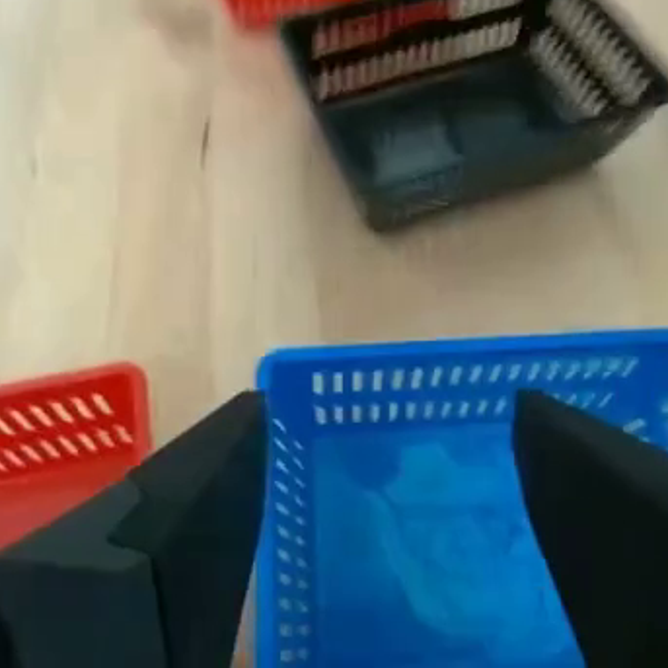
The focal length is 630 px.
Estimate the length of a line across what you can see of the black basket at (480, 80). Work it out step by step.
Actual span ~ 14.9 cm
Edge pixels: (324, 128), (629, 35)
Apparent span = sqrt((629 - 324)**2 + (128 - 35)**2) = 319 px
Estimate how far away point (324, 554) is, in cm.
23.6
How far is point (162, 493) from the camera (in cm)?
6.8
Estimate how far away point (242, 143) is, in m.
0.33
